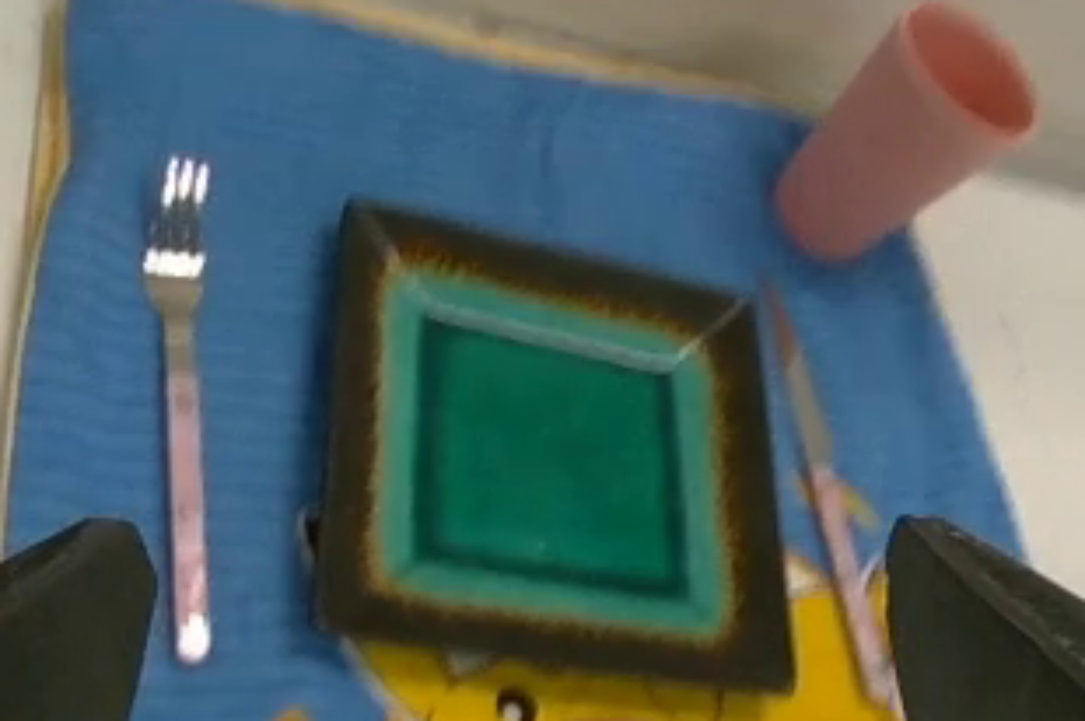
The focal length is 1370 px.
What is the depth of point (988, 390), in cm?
74.5
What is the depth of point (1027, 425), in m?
0.74
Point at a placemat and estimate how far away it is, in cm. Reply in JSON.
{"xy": [316, 96], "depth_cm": 63.5}
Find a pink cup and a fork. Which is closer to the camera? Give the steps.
Pink cup: pixel (939, 103), depth ≈ 63.7 cm
Fork: pixel (176, 232), depth ≈ 56.4 cm
Compare the depths: 56.4 < 63.7
Closer to the camera: fork
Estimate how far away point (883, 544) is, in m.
0.65
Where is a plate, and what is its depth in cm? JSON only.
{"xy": [547, 435], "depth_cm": 59.3}
